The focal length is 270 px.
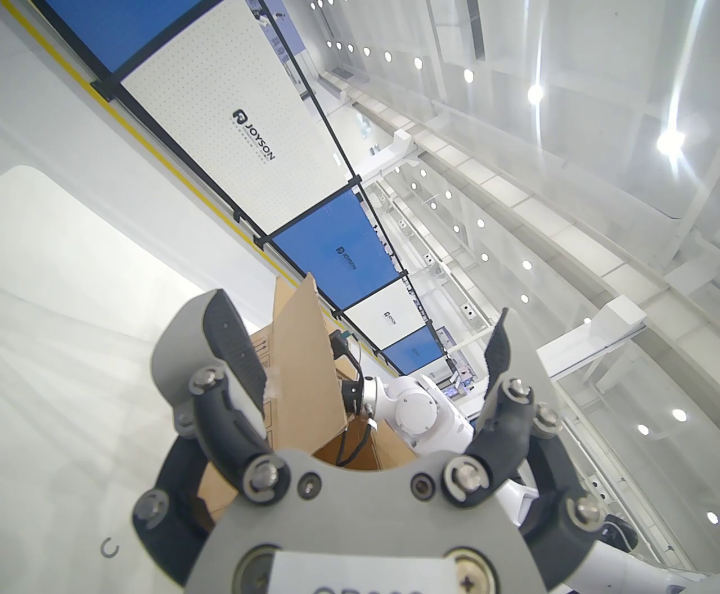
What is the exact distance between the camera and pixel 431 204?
10067 millimetres

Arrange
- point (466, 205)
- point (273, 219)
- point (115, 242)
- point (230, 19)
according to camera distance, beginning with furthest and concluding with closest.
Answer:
point (466, 205) > point (273, 219) > point (230, 19) > point (115, 242)

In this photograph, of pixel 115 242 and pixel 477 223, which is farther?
pixel 477 223

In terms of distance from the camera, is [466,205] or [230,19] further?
[466,205]

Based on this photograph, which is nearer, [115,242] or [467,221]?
[115,242]

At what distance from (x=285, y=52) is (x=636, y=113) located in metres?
7.594

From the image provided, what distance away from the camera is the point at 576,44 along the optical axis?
518.7cm

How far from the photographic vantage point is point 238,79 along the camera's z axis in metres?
1.763

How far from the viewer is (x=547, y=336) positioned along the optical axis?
27.707 ft

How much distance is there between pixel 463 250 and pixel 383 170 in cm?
400.7

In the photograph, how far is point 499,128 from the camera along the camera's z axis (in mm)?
8035

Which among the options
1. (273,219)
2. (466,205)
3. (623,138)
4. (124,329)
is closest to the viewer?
(124,329)

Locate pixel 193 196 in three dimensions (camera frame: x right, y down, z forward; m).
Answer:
(-1.330, -0.778, 2.009)

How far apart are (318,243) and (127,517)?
2.776 metres

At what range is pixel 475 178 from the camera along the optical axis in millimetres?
8653

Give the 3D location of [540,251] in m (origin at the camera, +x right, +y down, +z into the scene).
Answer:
(5.157, -1.363, 7.861)

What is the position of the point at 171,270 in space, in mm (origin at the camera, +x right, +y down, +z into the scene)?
(-384, -53, 515)

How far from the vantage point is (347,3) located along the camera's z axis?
9234 millimetres

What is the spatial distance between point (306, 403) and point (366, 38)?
1371.2 cm

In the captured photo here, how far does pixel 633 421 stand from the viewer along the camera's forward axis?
7338 mm

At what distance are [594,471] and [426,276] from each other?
776.1 cm

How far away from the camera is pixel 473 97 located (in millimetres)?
8140

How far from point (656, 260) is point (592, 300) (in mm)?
1802
